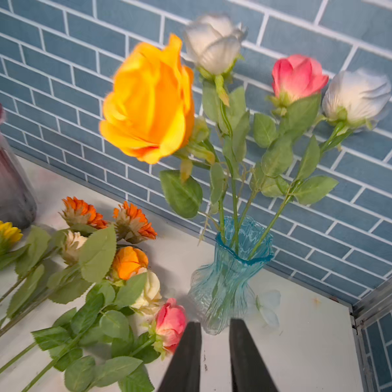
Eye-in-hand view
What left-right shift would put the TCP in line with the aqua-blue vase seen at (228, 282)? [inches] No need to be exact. right by 1 inch
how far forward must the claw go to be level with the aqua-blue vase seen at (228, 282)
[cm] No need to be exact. 17 centimeters
